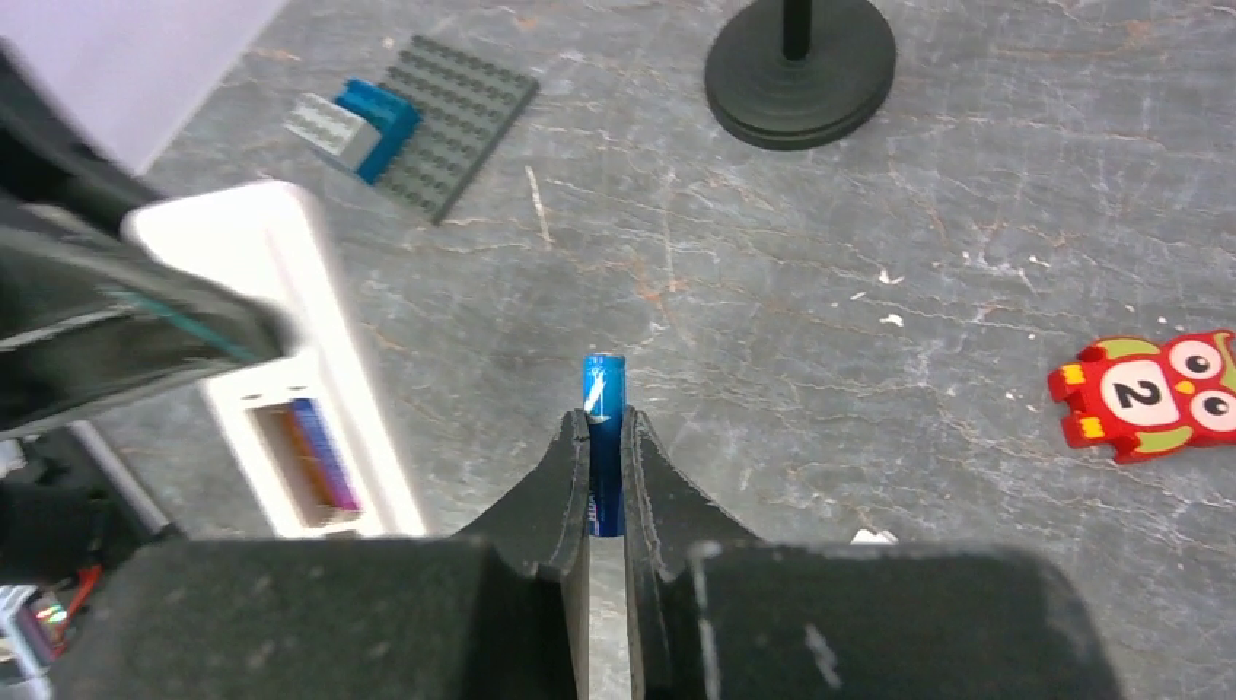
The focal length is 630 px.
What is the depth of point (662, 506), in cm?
8.8
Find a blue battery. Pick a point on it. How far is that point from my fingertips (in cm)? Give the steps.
Where the fingertips would meet: at (608, 424), depth ~ 14.9 cm
Blue battery: at (602, 365), depth ~ 14.9 cm
Forward = object depth - fingertip depth = 14.9 - 14.9 = 0.0 cm
Right of the fingertips ~ -0.1 cm
Down from the fingertips ~ -1.4 cm
Distance = sqrt(forward**2 + right**2 + down**2) = sqrt(0.0**2 + (-0.1)**2 + (-1.4)**2) = 1.4 cm
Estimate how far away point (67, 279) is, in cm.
15.9
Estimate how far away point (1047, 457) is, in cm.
29.1
